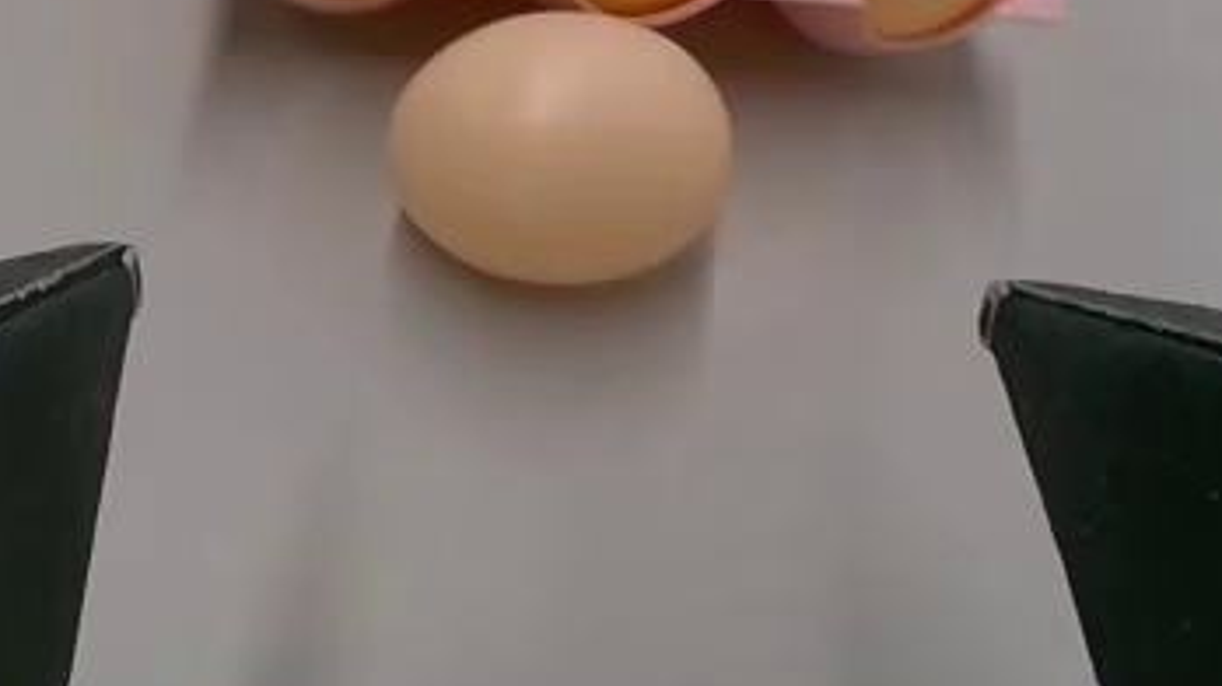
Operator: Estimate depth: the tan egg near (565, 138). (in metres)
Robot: About 0.185 metres.
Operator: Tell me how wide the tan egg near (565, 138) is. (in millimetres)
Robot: About 47 millimetres.
